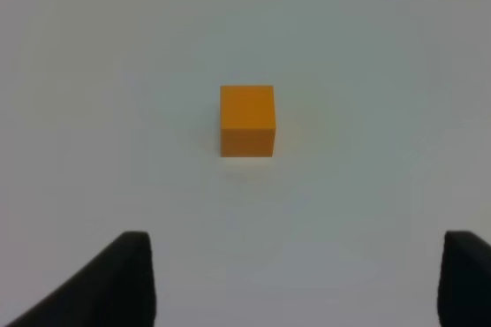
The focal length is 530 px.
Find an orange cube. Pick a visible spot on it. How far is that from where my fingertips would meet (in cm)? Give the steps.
Where the fingertips would meet: pixel (302, 248), depth ≈ 12.4 cm
Orange cube: pixel (248, 127), depth ≈ 37.8 cm
Ahead = object depth − fingertip depth = 37.8 − 12.4 = 25.4 cm
Right of the fingertips ≈ -3.1 cm
Down from the fingertips ≈ -2.3 cm
Straight-line distance = √(ahead² + right² + down²) = √(25.4² + (-3.1)² + (-2.3)²) = 25.7 cm
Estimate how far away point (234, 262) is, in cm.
34.9
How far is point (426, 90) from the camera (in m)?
0.458
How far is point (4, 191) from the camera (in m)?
0.365
